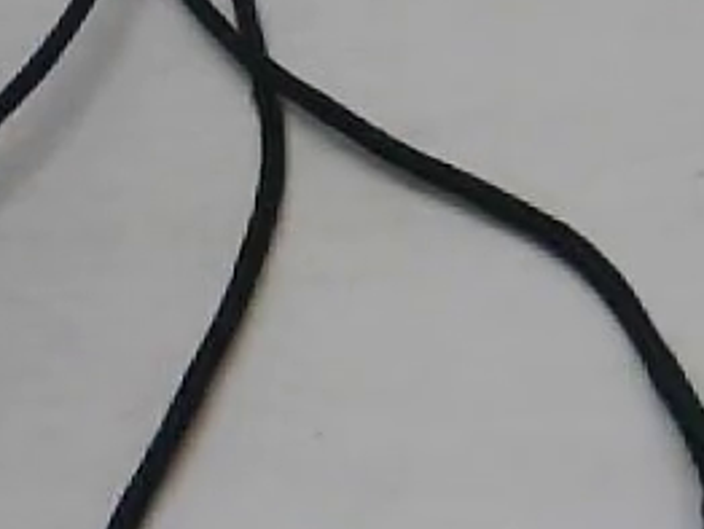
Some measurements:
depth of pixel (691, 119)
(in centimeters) 34.2 centimeters
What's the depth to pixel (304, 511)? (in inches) 11.9 inches
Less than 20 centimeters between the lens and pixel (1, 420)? no
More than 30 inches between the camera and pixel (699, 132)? no
